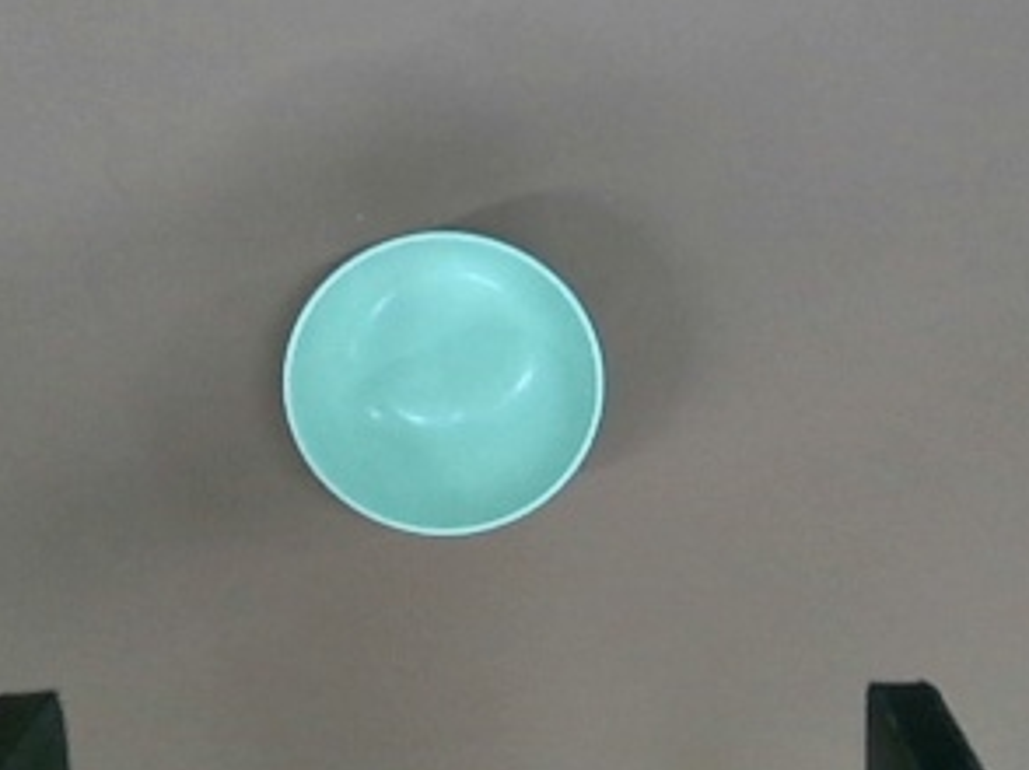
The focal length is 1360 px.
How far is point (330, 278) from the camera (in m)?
0.579
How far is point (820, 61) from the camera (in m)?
0.594
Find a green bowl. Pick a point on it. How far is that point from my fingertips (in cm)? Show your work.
Where the fingertips would meet: at (469, 712), depth ≈ 16.4 cm
Green bowl: at (442, 386), depth ≈ 61.5 cm
Ahead = object depth − fingertip depth = 61.5 − 16.4 = 45.1 cm
Right of the fingertips ≈ -4.2 cm
Down from the fingertips ≈ 1.6 cm
Total distance = √(ahead² + right² + down²) = √(45.1² + (-4.2)² + 1.6²) = 45.3 cm
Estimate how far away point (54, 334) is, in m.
0.607
